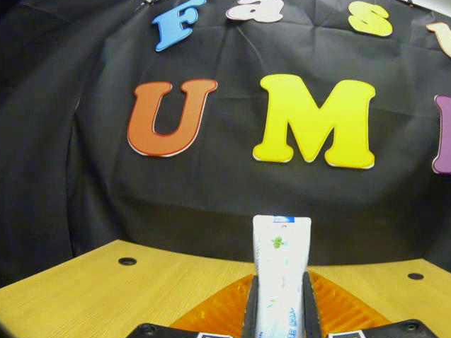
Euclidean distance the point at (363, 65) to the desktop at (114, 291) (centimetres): 95.1
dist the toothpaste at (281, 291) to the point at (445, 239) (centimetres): 76.1
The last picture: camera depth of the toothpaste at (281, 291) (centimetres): 11.4
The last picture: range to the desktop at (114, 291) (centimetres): 36.4
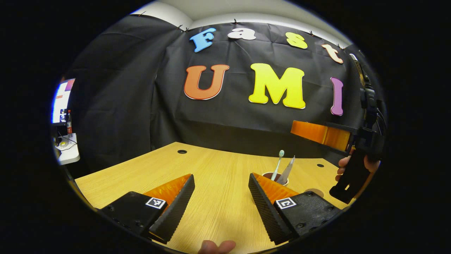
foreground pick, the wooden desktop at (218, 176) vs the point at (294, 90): wooden desktop at (218, 176)
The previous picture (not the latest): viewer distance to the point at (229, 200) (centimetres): 61.1
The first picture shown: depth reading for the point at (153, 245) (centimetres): 66.9
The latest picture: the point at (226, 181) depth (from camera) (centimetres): 32.7
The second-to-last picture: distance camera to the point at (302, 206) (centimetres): 56.9
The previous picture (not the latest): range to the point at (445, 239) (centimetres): 43.6
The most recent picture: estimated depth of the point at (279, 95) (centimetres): 55.7
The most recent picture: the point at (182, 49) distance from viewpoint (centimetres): 62.1
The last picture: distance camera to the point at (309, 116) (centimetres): 51.9
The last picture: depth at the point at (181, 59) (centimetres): 63.7
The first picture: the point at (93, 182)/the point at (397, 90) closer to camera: point at (397, 90)
